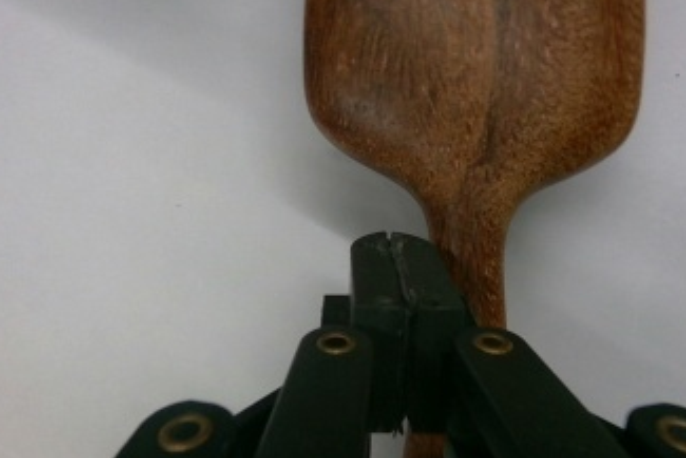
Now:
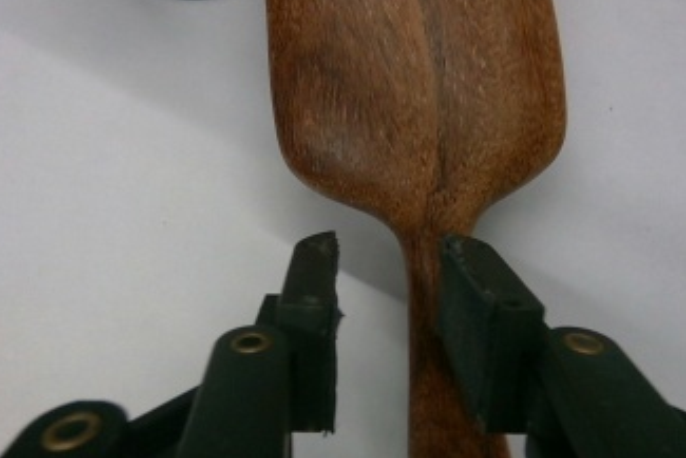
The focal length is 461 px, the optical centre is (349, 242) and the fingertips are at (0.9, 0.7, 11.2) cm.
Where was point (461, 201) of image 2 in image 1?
[505, 180]
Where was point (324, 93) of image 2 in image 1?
[363, 36]
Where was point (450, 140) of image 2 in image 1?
[503, 107]
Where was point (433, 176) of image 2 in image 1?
[478, 146]
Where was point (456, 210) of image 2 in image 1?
[498, 189]
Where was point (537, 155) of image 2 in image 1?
[600, 139]
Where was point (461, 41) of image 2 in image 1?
out of view
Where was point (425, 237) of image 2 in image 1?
[457, 216]
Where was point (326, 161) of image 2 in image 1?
[355, 114]
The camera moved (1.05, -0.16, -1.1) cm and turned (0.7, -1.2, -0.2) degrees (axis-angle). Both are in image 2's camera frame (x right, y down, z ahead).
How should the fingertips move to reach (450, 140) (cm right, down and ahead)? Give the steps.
Match in image 1: (503, 107)
Lens distortion: small
With the camera's turn undone = (503, 107) rotated by (-0.7, 1.2, 0.2) degrees = (514, 113)
Parallax in x = 514 - 450 = 64 px
Pixels from centre = 514 - 349 = 165 px
Depth = (focal length * move right - pixels from centre * move ahead) / parallax = (461 * 1.05 - 165 * (-1.1)) / 64 = (484.05 - (-181.5)) / 64 = 665.55 / 64 = 10.4 cm
Right of the camera = (x - centre x) * depth / focal length = (450 - 349) * 10.4 / 461 = 2.3 cm
Down from the camera = (y - centre y) * depth / focal length = (140 - 242) * 10.4 / 461 = -2.3 cm
From the fingertips = (right, down, depth) - fingertips = (2.3, -2.3, 10.4) - (0.9, 0.7, 11.2) = (1.4, -3.0, -0.8) cm
Is that point where the fingertips would close? no
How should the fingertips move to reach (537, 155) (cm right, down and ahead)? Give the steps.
Match in image 1: (600, 139)
Lens distortion: small
With the camera's turn undone = (600, 139) rotated by (-0.7, 1.2, 0.2) degrees = (612, 145)
Parallax in x = 612 - 537 = 75 px
Pixels from centre = 612 - 349 = 263 px
Depth = (focal length * move right - pixels from centre * move ahead) / parallax = (461 * 1.05 - 263 * (-1.1)) / 75 = (484.05 - (-289.3)) / 75 = 773.35 / 75 = 10.3 cm
Right of the camera = (x - centre x) * depth / focal length = (537 - 349) * 10.3 / 461 = 4.2 cm
Down from the camera = (y - centre y) * depth / focal length = (155 - 242) * 10.3 / 461 = -1.9 cm
From the fingertips = (right, down, depth) - fingertips = (4.2, -1.9, 10.3) - (0.9, 0.7, 11.2) = (3.3, -2.6, -0.9) cm
Is that point where the fingertips would close? no
